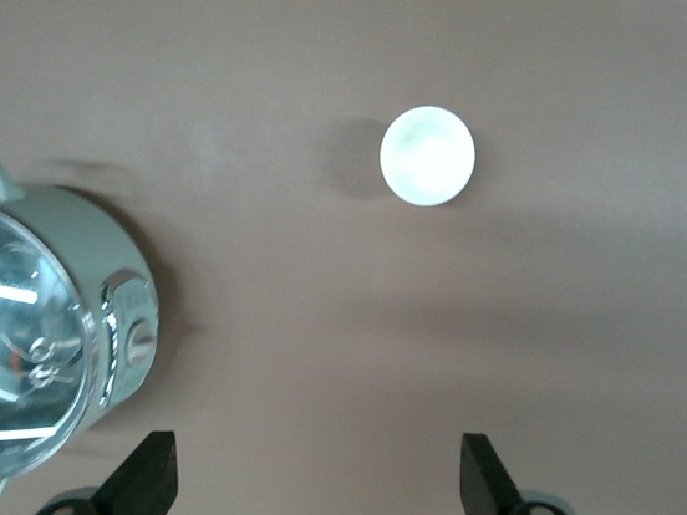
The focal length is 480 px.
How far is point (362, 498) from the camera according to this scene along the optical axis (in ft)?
1.73

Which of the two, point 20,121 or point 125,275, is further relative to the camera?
point 20,121

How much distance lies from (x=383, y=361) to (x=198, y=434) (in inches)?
8.74

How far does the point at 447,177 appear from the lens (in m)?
0.41

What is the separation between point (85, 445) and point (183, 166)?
0.34 metres

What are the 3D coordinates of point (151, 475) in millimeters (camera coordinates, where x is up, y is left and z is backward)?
(-60, 53, -131)

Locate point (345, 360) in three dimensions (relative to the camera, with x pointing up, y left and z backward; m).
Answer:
(-0.109, -0.002, -0.507)

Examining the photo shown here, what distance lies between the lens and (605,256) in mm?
481

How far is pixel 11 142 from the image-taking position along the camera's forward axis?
19.29 inches

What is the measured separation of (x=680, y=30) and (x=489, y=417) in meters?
0.42

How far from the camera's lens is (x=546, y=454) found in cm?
51.2

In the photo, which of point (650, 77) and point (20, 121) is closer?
point (650, 77)

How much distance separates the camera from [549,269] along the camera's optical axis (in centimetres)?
48.5

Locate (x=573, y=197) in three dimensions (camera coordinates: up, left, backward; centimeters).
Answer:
(5.9, -22.7, -47.4)

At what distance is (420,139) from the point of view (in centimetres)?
41.5

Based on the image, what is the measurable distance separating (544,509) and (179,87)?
0.48 metres

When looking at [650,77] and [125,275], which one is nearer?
[125,275]

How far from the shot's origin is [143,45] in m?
0.47

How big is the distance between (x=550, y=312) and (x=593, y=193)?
0.13 metres

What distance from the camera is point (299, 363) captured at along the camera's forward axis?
1.674 ft

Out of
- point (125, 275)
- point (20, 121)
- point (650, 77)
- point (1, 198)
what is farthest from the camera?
point (20, 121)

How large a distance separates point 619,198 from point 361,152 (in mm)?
258

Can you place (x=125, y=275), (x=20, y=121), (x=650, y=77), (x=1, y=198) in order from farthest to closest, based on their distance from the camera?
(x=20, y=121) > (x=650, y=77) > (x=125, y=275) > (x=1, y=198)
